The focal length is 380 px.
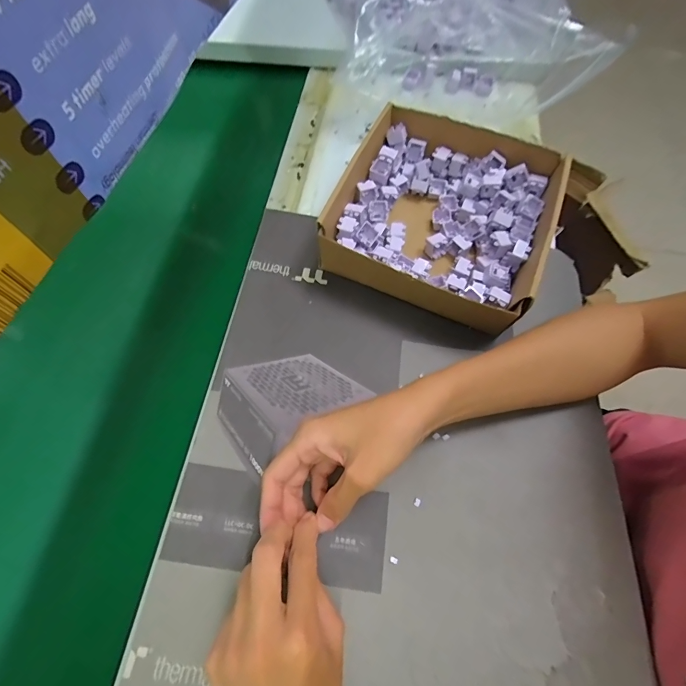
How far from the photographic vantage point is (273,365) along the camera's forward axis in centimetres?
36.0

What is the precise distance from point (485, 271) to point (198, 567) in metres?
0.363

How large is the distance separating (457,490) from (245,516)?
0.569 ft

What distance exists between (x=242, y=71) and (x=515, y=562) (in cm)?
72.7

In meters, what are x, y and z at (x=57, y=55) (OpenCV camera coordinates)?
(-0.092, -0.092, 0.122)

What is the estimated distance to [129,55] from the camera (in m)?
0.151

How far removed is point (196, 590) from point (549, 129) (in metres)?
0.897

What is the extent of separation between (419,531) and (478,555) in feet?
0.155

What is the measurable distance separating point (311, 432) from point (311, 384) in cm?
8.8

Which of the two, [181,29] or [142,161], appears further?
[142,161]

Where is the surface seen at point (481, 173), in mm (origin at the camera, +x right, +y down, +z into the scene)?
(156, -191, 427)

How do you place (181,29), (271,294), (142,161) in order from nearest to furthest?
(181,29) < (271,294) < (142,161)

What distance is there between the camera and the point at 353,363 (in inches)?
15.35

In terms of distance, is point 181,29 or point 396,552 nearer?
point 181,29

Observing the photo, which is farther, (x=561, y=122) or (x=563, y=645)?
(x=561, y=122)

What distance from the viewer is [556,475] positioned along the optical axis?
324 mm

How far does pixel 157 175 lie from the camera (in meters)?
0.491

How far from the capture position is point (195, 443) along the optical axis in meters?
0.325

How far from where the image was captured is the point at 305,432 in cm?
26.9

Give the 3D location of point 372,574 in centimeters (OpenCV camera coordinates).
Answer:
(2.3, 17.7, 28.9)

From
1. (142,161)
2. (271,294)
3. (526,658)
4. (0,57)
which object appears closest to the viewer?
(0,57)

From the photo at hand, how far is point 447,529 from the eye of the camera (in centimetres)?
30.3

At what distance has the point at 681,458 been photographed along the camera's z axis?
385mm
